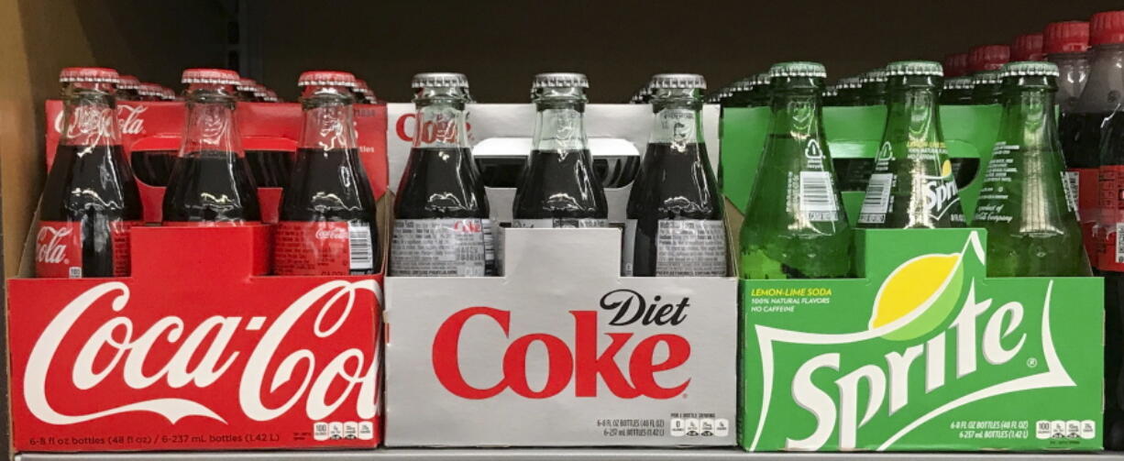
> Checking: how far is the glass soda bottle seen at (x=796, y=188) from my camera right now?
55.1 cm
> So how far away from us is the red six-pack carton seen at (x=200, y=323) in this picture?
51.1 cm
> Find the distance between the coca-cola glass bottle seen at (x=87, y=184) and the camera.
54.8 cm
